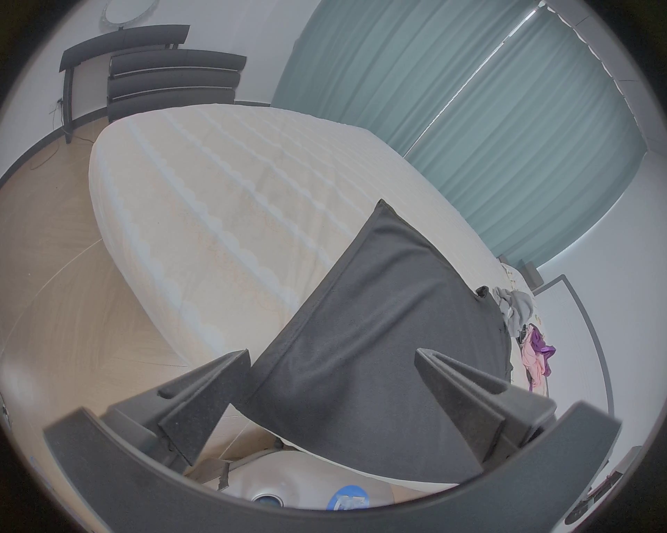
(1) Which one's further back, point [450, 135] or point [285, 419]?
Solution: Point [450, 135]
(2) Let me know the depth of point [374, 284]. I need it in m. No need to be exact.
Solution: 0.24 m
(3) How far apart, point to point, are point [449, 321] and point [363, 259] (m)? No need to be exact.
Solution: 0.20 m
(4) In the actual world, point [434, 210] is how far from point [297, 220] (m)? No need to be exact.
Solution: 0.67 m
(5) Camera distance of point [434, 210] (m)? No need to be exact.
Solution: 0.68 m
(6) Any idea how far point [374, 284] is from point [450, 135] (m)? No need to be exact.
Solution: 1.63 m
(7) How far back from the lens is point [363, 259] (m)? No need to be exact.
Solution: 0.26 m
